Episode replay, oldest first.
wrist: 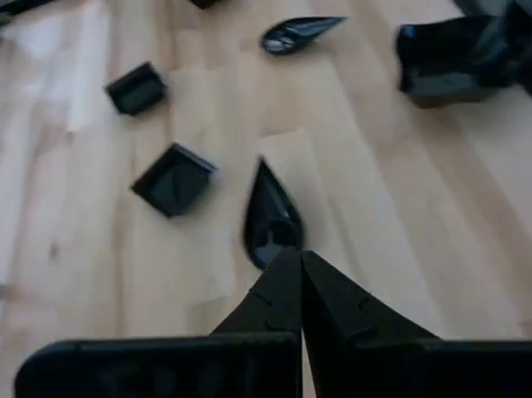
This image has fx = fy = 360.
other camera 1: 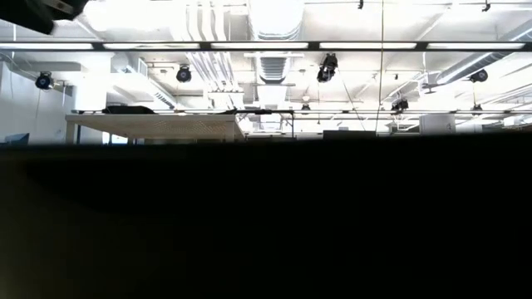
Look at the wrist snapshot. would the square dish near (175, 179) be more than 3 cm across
Yes
